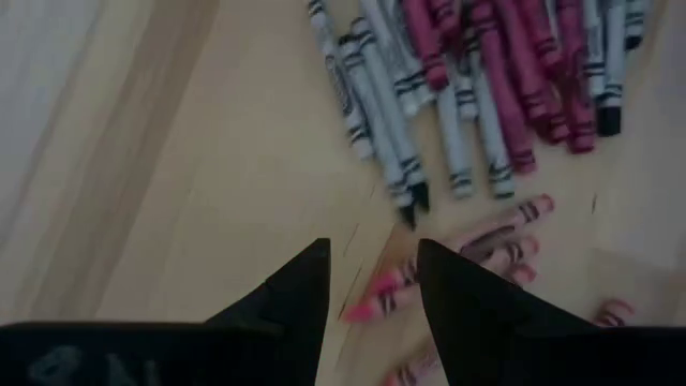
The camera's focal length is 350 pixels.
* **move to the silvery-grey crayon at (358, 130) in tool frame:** Left: 0.5 centimeters / up: 3.0 centimeters / forward: 5.7 centimeters.
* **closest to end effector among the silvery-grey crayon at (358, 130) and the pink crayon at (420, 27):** The silvery-grey crayon.
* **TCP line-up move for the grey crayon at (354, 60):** Left: 0.7 centimeters / up: 5.9 centimeters.
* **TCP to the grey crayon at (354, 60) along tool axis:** 6.9 centimeters.
